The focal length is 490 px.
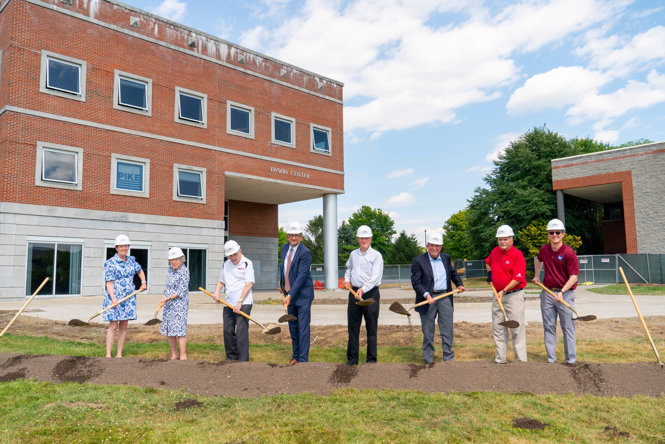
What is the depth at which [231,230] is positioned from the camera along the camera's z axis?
29531 millimetres

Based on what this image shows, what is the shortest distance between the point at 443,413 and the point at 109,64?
19971mm

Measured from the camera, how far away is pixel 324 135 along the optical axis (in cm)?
2795

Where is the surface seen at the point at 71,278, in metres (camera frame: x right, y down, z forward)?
(-10.01, 2.17, 18.72)

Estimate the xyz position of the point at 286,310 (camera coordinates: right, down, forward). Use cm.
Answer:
(-63, 122, 671)

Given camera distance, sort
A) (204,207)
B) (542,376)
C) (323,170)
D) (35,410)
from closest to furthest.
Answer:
(35,410) < (542,376) < (204,207) < (323,170)

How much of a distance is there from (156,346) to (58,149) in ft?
43.2

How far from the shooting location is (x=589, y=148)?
54.9 m

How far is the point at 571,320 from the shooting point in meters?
6.50

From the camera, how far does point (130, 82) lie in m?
20.5

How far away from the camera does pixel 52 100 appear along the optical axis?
59.9 feet

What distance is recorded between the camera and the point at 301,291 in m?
6.72

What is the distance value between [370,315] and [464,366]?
1.33 m

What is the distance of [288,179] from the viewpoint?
2567 centimetres

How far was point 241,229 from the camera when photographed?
3000 centimetres

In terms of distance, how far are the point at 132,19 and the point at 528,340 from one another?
779 inches

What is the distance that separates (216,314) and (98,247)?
305 inches

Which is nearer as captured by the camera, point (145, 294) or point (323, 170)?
point (145, 294)

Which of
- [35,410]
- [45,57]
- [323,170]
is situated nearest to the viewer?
[35,410]

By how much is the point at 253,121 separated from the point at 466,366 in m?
20.5

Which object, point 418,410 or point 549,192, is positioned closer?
point 418,410

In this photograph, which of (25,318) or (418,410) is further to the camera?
(25,318)

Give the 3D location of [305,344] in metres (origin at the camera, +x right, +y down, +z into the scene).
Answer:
(-0.36, 1.68, 6.66)
